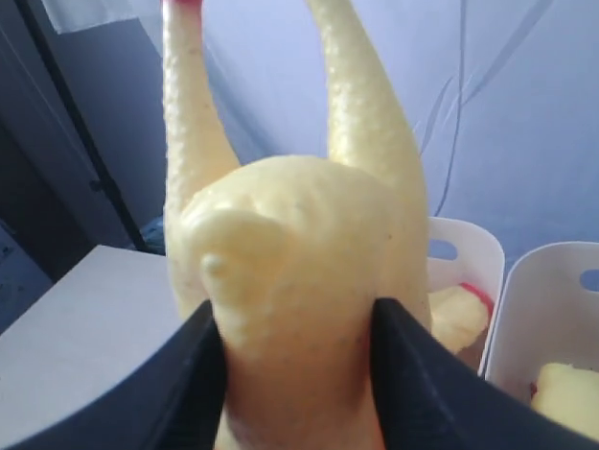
How far is the spot at pixel (594, 307) from where the picture was taken?
around 423 mm
What depth would a depth sensor at the camera report for the spot at pixel (53, 27)?
around 828 mm
So how far away from us is the spot at pixel (241, 416) in this picture?
around 108 mm
